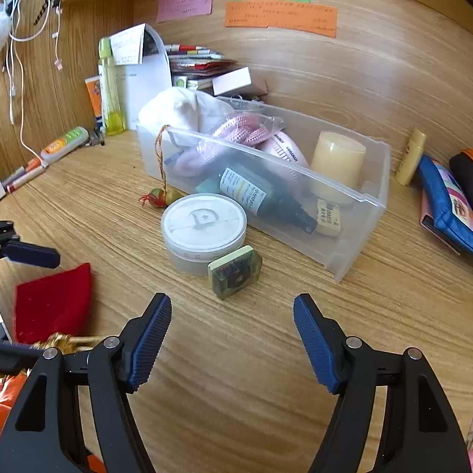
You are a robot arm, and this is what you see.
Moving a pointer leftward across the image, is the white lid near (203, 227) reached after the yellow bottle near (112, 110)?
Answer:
no
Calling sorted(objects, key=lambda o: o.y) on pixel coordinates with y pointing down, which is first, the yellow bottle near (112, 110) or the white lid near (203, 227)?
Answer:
the yellow bottle
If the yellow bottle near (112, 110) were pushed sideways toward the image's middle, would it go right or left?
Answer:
right
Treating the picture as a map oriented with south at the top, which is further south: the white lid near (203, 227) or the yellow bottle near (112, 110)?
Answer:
the yellow bottle
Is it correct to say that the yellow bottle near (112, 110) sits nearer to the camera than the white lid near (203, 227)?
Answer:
no
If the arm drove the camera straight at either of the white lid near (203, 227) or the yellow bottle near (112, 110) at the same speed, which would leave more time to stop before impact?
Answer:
the yellow bottle
